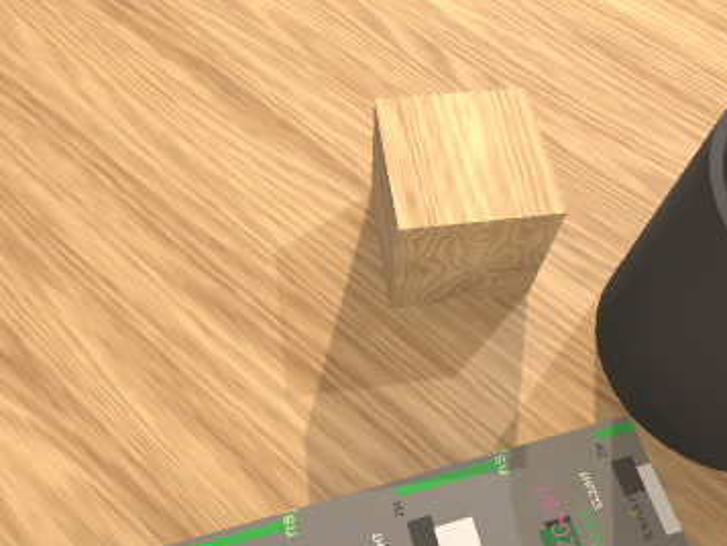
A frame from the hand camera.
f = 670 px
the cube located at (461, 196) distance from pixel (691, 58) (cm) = 16.2
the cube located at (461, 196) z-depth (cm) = 18.3
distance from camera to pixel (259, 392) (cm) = 20.4
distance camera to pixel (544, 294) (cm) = 22.2
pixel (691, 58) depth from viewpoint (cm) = 27.9
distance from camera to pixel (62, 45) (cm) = 27.5
